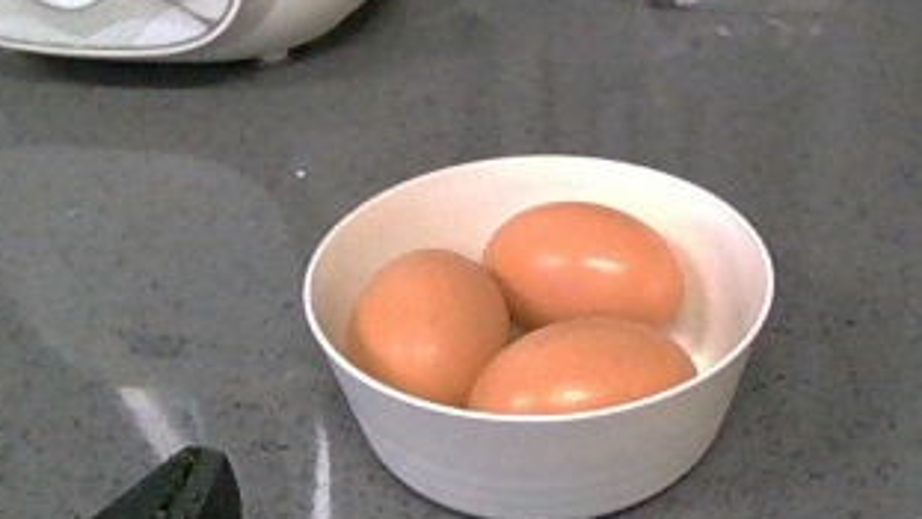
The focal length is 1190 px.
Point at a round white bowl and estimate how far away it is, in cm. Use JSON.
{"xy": [487, 467], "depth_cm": 27.1}
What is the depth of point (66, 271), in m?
0.388
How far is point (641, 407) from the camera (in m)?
0.263
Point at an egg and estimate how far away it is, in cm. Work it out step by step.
Position in the image: (600, 363)
Endpoints: (478, 378), (684, 352)
Size in the image = sqrt((684 - 478)^2 + (378 - 352)^2) = 208 px
Actual size: about 5.0 cm
Depth = focal length * actual size / size in the image = 1190 * 5.0 / 208 = 28.6 cm
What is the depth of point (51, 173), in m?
0.445
